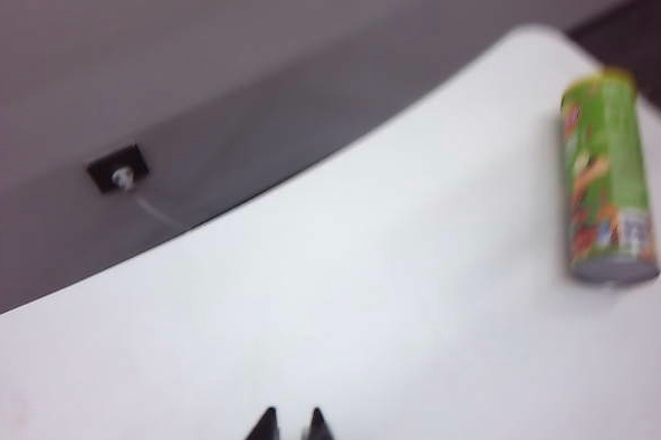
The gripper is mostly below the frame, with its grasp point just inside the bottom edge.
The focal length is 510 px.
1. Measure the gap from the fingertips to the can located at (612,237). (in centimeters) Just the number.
39.9
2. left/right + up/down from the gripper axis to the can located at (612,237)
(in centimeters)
right 22.9 and down 13.3
